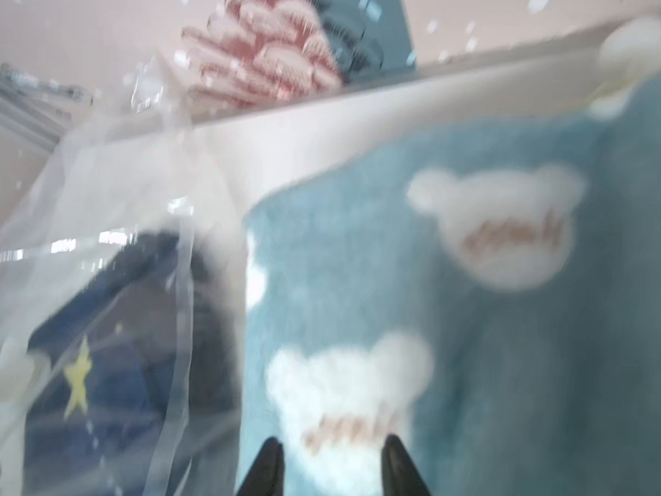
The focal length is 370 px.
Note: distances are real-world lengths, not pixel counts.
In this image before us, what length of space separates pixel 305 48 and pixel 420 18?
128 millimetres

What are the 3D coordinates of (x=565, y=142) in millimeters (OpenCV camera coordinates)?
(101, -42, 159)

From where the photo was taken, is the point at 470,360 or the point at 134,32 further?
the point at 134,32

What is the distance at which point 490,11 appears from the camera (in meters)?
0.339

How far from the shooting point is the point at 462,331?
0.463ft

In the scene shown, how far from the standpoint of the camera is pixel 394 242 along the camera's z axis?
16.0cm

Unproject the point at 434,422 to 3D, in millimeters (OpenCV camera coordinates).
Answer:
(38, 59, 134)

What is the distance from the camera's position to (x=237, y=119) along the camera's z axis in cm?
46.5

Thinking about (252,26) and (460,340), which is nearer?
(460,340)

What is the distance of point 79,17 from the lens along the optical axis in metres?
0.427

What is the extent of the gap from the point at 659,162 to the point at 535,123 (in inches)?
1.84

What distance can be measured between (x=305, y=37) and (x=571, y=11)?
25.2 cm

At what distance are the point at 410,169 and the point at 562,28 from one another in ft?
0.943

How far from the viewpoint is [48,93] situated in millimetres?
560

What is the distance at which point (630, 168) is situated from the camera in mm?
140

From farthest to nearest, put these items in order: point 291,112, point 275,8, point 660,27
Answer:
point 291,112
point 275,8
point 660,27

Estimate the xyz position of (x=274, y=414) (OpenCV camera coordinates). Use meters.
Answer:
(-0.025, 0.071, 0.167)

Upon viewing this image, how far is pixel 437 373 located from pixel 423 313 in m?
0.022

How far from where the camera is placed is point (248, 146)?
1.439 ft

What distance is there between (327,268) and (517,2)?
0.315 metres

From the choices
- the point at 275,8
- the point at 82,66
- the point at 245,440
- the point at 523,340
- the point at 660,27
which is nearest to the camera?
the point at 523,340

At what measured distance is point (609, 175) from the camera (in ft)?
0.479
